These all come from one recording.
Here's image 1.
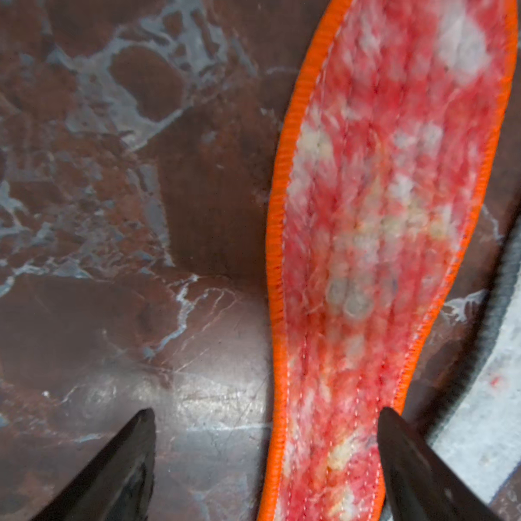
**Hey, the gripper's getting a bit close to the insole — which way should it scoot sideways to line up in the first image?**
right

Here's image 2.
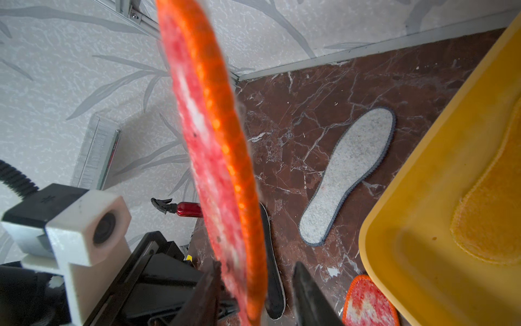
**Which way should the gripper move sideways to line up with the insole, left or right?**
right

